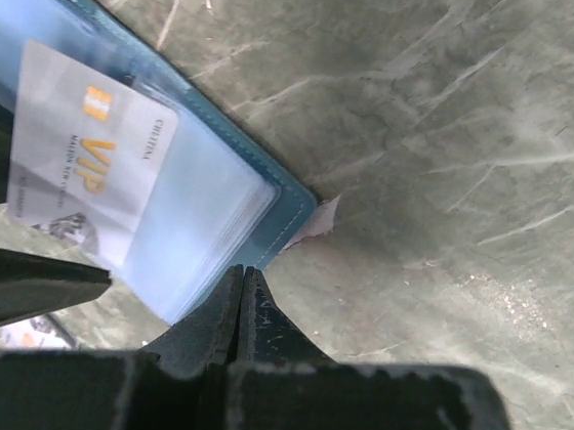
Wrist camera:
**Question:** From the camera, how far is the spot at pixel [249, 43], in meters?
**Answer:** Approximately 0.13 m

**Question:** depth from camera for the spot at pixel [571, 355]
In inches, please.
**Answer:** Approximately 5 in

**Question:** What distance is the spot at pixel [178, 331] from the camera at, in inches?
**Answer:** Approximately 4 in

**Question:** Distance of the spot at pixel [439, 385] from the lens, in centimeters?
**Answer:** Approximately 3 cm

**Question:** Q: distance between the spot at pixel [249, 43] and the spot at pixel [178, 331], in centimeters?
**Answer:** Approximately 9 cm

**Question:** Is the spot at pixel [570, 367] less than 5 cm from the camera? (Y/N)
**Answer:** N

